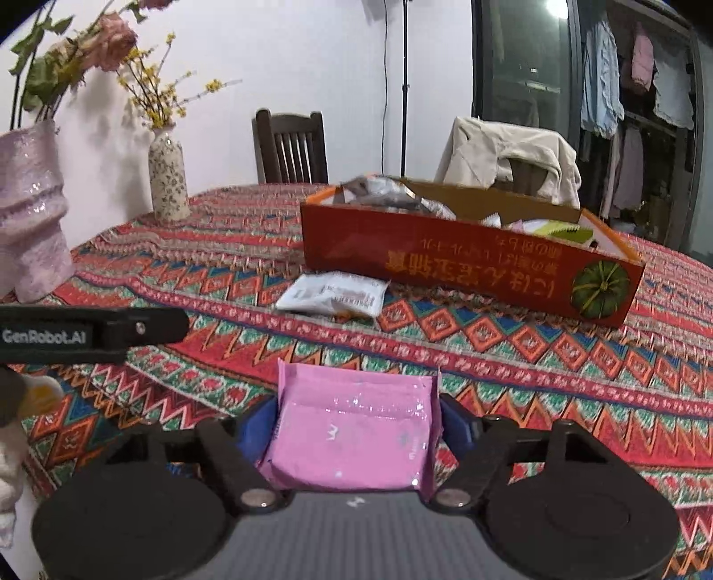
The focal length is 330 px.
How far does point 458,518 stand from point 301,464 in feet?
0.219

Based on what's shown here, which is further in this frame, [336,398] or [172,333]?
[172,333]

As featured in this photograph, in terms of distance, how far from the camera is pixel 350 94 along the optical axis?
4.310 feet

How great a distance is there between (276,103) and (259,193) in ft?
1.502

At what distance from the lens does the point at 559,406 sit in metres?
0.173

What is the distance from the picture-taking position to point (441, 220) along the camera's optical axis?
0.842 feet

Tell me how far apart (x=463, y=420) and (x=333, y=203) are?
0.312 m

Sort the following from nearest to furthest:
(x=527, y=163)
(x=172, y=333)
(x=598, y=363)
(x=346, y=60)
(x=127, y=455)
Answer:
(x=127, y=455), (x=172, y=333), (x=598, y=363), (x=527, y=163), (x=346, y=60)

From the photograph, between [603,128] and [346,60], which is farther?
[603,128]

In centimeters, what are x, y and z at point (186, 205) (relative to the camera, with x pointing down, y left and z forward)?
(-22.5, 32.8, 55.0)

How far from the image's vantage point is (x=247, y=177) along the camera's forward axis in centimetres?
89.6

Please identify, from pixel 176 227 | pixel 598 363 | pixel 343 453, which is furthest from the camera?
pixel 176 227

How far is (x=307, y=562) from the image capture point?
0.133ft

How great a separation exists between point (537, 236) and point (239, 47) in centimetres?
96.5

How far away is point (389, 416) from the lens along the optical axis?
116 mm

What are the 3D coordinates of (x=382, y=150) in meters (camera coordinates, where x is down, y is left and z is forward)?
(-0.981, -0.142, 1.711)

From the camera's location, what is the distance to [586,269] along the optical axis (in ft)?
0.747

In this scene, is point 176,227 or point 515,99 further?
point 515,99

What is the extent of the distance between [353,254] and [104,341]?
23.8 centimetres

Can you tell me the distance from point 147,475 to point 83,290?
403 mm

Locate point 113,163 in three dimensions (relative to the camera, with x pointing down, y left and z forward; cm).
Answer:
(-31.8, 49.0, 47.5)

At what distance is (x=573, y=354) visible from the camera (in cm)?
21.6

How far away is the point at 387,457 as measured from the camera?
0.106 meters
